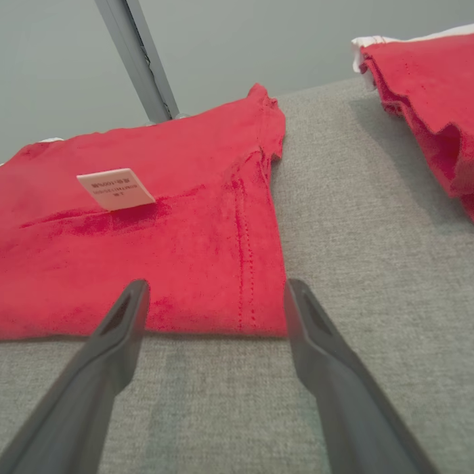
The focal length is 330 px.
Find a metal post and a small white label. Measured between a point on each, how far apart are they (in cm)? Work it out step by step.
Metal post: pixel (135, 52), depth ≈ 56.8 cm
Small white label: pixel (114, 189), depth ≈ 16.9 cm
Difference across the image ≈ 32.5 cm
Depth difference = 56.8 - 16.9 = 39.9 cm
Straight-line distance = √(difference across the image² + depth difference²) = √(32.5² + 39.9²) = 51.5 cm
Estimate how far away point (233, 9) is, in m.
0.50
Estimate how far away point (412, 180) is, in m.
0.15
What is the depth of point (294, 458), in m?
0.09
